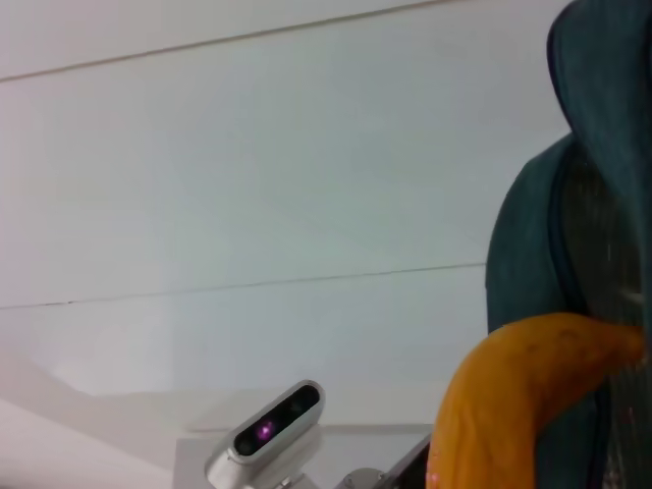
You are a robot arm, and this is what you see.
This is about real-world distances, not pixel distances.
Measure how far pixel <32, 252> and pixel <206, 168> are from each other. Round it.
9 inches

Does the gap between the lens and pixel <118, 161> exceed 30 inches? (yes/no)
No

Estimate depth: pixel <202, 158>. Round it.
21 inches

